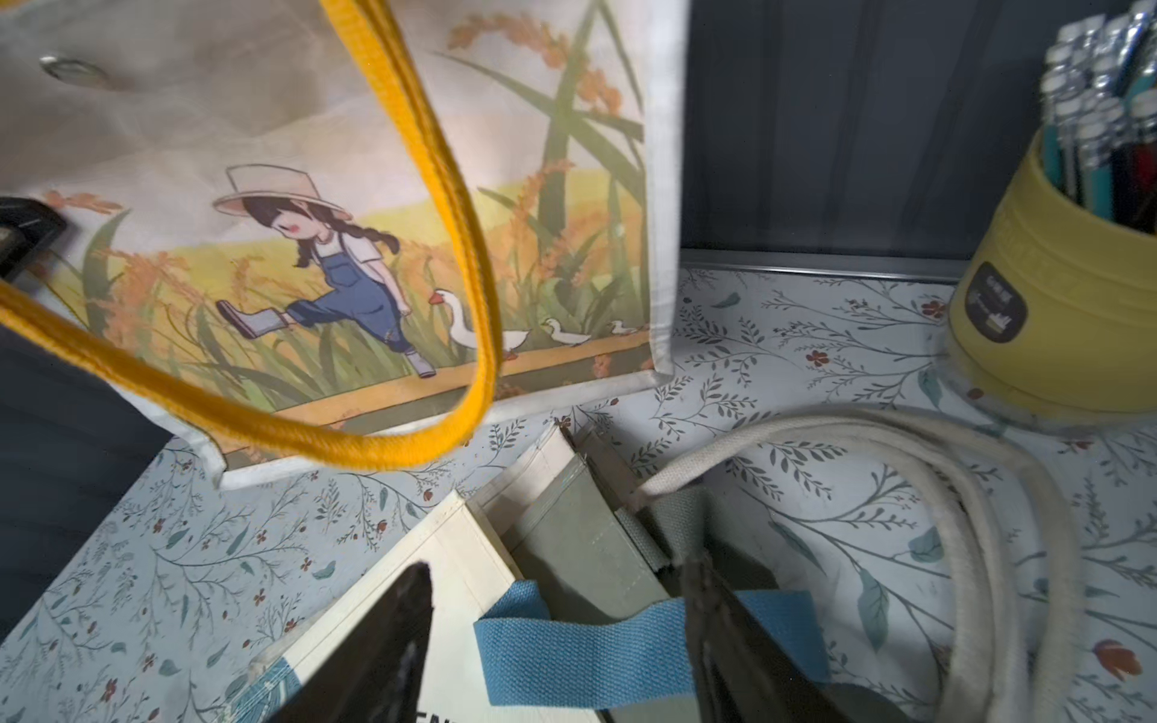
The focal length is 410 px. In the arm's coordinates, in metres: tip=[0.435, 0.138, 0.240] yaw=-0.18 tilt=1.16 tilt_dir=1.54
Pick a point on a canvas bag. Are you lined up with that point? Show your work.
Canvas bag: pixel (314, 250)
Where the gripper would land if it went straight down: (656, 647)
Error right in the image ≈ -0.116 m
Error up in the image ≈ 0.133 m
Image right, in the arm's axes = (cos(yaw), sin(yaw)) = (cos(-0.18), sin(-0.18)) = (0.984, -0.179)
Image up, in the arm's axes = (-sin(yaw), cos(yaw)) = (0.179, 0.984)
Move = error right · image right + error up · image up = -0.116 · (0.984, -0.179) + 0.133 · (0.179, 0.984) = (-0.090, 0.152) m
Target = tip + move = (0.435, 0.138) + (-0.090, 0.152) = (0.345, 0.290) m
Distance to move = √((-0.090)² + 0.152²) = 0.177 m
Lined up (within 0.02 m)? 0.177 ≥ 0.02, so no
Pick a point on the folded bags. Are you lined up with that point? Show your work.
Folded bags: pixel (564, 544)
Where the gripper would land if it went straight down: (656, 647)
Error right in the image ≈ -0.058 m
Error up in the image ≈ 0.058 m
Image right, in the arm's axes = (cos(yaw), sin(yaw)) = (cos(-0.18), sin(-0.18)) = (0.984, -0.179)
Image up, in the arm's axes = (-sin(yaw), cos(yaw)) = (0.179, 0.984)
Move = error right · image right + error up · image up = -0.058 · (0.984, -0.179) + 0.058 · (0.179, 0.984) = (-0.047, 0.067) m
Target = tip + move = (0.435, 0.138) + (-0.047, 0.067) = (0.388, 0.205) m
Distance to move = √((-0.047)² + 0.067²) = 0.082 m
Lined up (within 0.02 m)? 0.082 ≥ 0.02, so no
